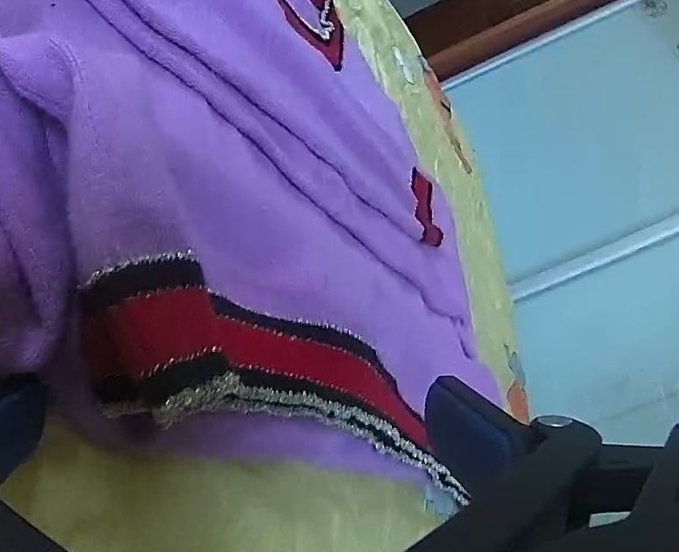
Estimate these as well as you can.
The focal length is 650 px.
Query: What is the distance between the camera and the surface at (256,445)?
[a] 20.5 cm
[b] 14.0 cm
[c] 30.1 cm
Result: a
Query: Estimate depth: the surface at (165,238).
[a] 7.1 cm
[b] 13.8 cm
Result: b
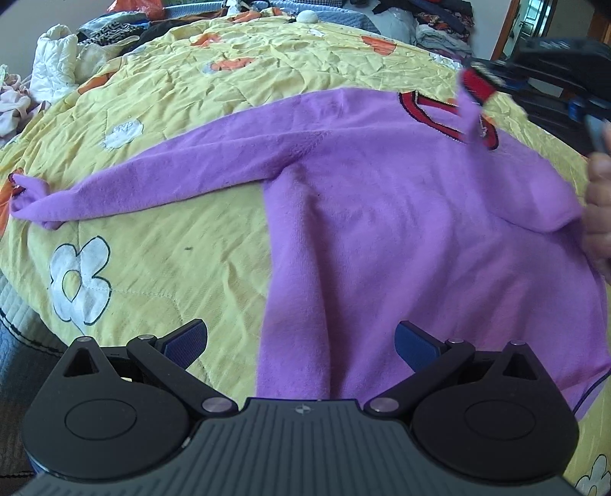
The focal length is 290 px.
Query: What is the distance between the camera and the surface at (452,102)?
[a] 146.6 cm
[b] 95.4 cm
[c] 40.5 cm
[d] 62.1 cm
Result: c
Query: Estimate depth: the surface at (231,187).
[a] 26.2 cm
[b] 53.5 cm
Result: a
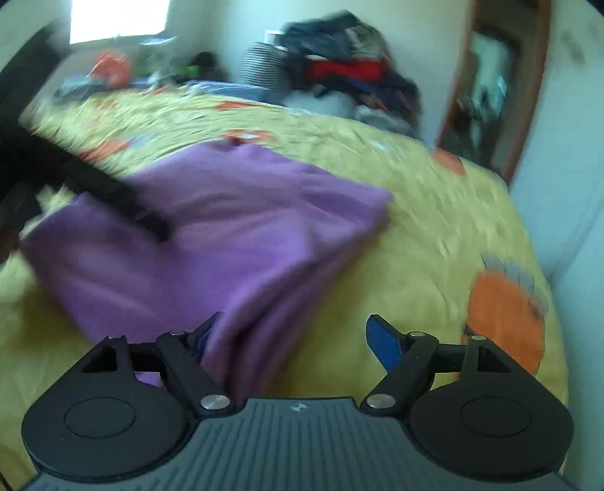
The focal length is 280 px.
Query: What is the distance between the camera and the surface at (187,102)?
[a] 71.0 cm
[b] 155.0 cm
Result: a
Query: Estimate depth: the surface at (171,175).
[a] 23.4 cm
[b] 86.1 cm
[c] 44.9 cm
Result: a
